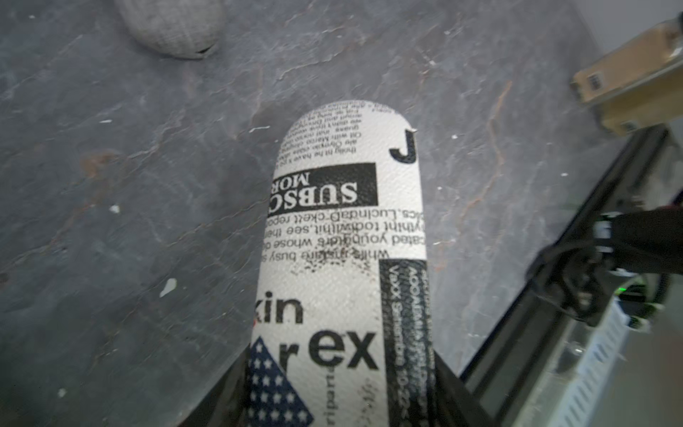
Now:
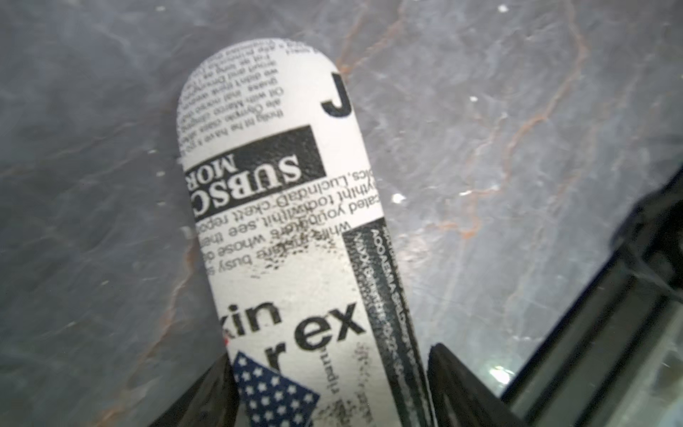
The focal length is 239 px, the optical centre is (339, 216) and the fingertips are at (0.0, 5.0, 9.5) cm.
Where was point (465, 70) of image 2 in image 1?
[434, 172]
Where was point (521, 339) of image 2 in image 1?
[473, 336]
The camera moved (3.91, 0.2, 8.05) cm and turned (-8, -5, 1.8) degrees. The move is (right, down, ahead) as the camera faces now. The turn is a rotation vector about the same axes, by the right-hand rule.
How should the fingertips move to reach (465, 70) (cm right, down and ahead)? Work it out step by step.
Same point in image 1: (434, 172)
Lens distortion: small
Corrected for the turn = (434, 172) rotated by (8, 5, -1.8) degrees = (461, 130)
Disparity in y = 130 − 70 = 60 px
Pixels from centre = 130 − 216 = -86 px
Depth = (focal length × move down − pixels from centre × move ahead) / disparity = (239 × 0.2 − (-86) × 8.05) / 60 = (47.8 − (-692.3)) / 60 = 740.1 / 60 = 12.3 cm
Right of the camera ≈ 6.5 cm
Down from the camera ≈ -7.0 cm
Offset = (right, down, depth) − fingertips = (6.5, -7.0, 12.3) − (0.0, 5.0, 9.5) = (6.5, -12.0, 2.8) cm
Between the fingers? no
